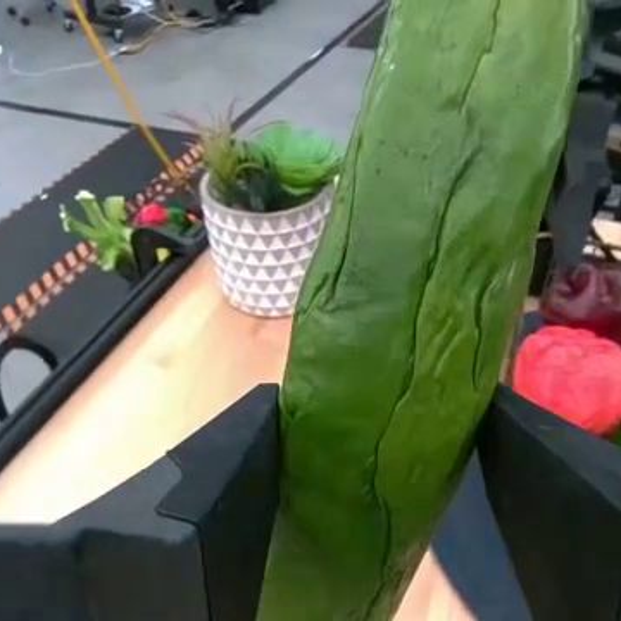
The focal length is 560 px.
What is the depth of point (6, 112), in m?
3.124
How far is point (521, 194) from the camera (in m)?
0.084
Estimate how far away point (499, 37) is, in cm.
8.0
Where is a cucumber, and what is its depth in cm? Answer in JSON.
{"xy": [432, 294], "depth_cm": 8.7}
